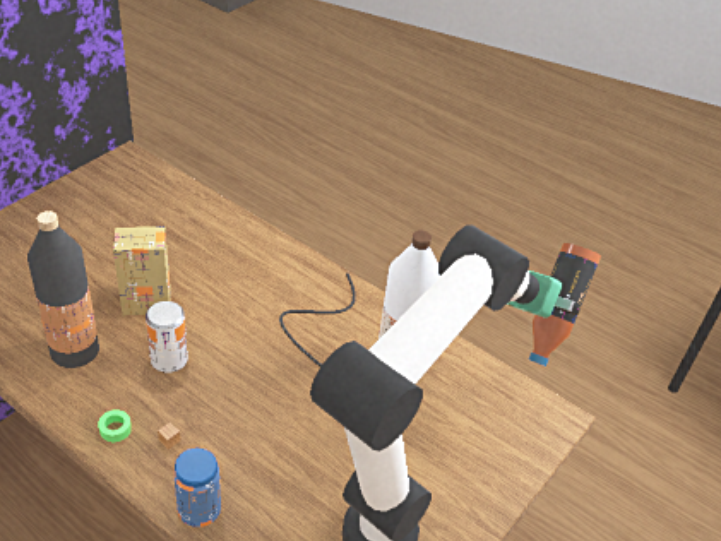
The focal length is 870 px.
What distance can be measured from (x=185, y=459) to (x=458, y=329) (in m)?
0.453

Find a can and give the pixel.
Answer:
(166, 336)

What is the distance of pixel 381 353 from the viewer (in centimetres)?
100.8

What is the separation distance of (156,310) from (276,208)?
1.419 meters

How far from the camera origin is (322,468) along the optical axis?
1411 mm

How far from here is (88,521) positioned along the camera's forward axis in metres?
1.952

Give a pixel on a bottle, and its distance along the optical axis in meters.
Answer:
(62, 295), 1.396 meters

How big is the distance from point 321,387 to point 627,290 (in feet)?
6.370

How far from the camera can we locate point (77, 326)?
4.777 feet

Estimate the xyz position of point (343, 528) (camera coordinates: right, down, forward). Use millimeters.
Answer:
(-26, 391, 1301)

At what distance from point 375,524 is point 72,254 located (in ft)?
2.101

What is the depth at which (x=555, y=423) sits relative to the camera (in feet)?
5.008

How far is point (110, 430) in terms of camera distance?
55.19 inches

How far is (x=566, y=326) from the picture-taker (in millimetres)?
1387

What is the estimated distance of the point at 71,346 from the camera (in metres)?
1.479

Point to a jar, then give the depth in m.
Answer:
(197, 487), 1.235 m

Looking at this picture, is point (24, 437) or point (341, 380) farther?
point (24, 437)

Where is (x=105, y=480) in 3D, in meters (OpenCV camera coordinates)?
(-0.408, 0.336, 1.355)
